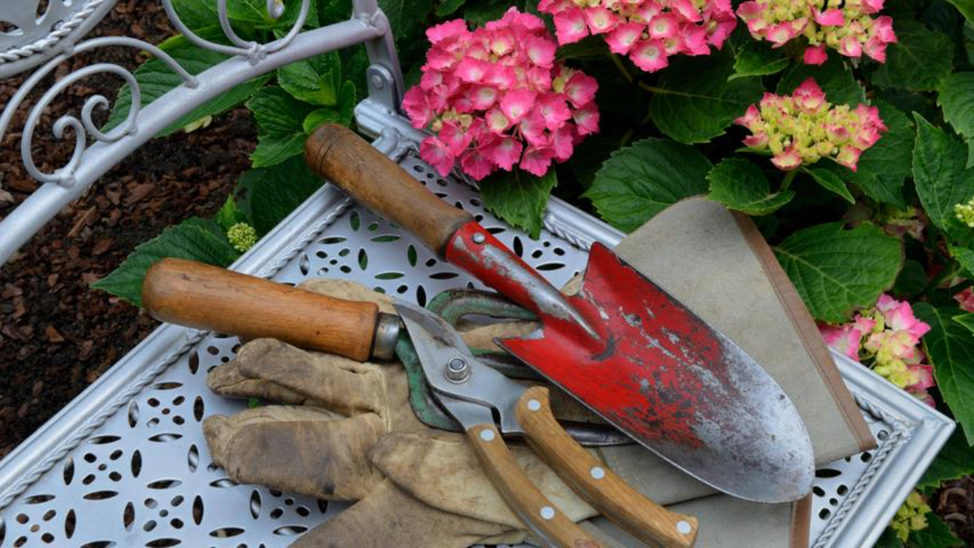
### Compute the real length of the garden trowel at (609, 339). [centimetres] Just the number.
30.9

### Hey, how wide's the garden trowel at (609, 339) (centimetres)? Just the number.
6.9

### How wide is the wooden tool handle at (257, 307), so I know how far to open the claw (centimetres)? Just the number.
3.0

### Can the hand, opened 5 centimeters, get around the pink flower cluster at (500, 97)? (Y/N)
N

### how wide would u say the leather gardening glove at (346, 437) is
[centimetres] Just the number.
13.0

